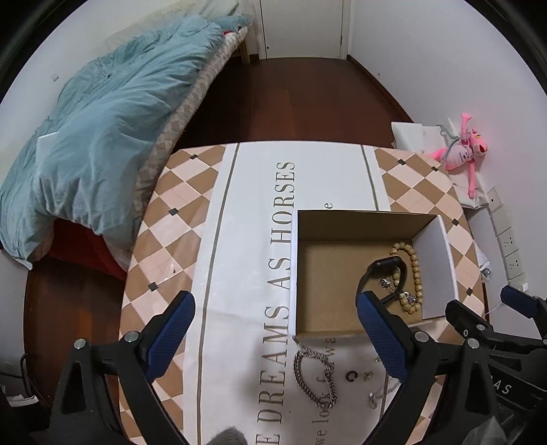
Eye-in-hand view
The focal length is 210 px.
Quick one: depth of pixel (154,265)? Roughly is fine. 10 inches
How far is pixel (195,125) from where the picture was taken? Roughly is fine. 44 inches
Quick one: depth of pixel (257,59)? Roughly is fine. 65 inches
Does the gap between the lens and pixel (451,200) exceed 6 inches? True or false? true
